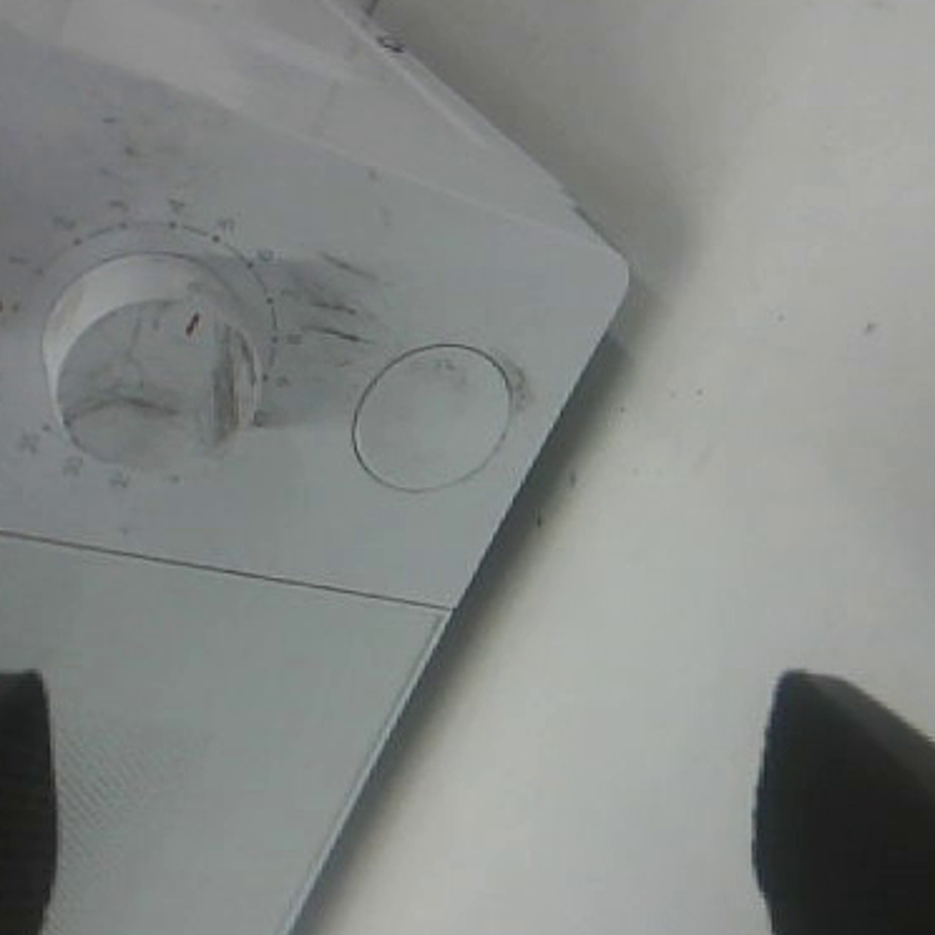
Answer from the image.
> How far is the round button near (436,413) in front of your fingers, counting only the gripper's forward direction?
14.8 centimeters
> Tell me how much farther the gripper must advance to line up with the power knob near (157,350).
10.8 centimeters
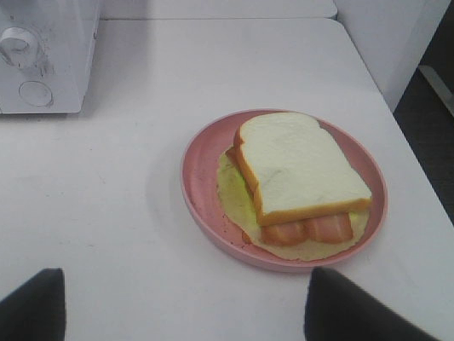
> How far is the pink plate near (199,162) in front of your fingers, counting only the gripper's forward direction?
34.5 centimeters
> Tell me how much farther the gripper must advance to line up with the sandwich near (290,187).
26.9 centimeters
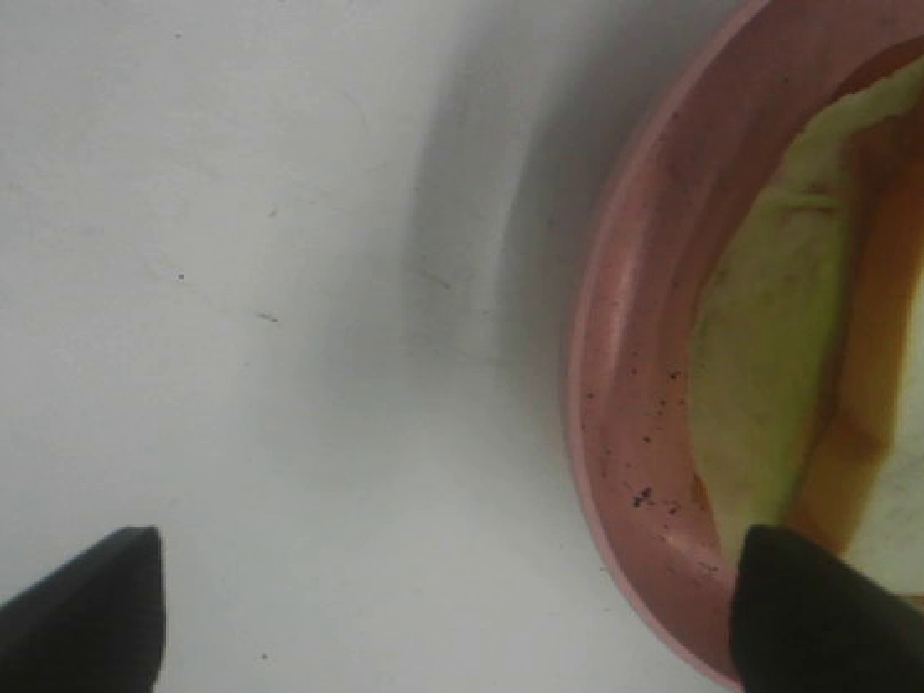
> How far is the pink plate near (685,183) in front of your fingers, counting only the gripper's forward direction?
11.0 centimeters
